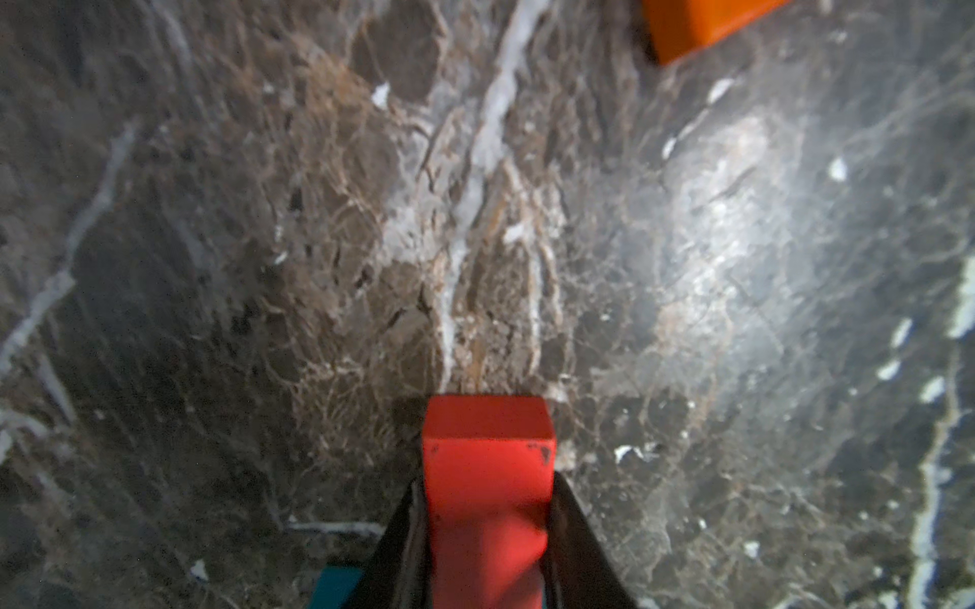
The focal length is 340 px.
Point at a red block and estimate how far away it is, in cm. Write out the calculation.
Pixel: (489, 436)
Endpoints: (427, 502), (549, 502)
Size in pixels = 549 - 427 = 122 px
Real size ≈ 2.8 cm
Distance from the camera = focal length * real size / size in pixels = 340 * 2.8 / 122 = 7.8 cm
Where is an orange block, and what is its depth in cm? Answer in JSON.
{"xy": [688, 24], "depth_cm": 5.1}
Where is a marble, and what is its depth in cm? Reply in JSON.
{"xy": [421, 197], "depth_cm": 7.3}
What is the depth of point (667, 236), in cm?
7.3
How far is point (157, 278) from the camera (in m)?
0.081
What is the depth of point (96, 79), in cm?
6.8
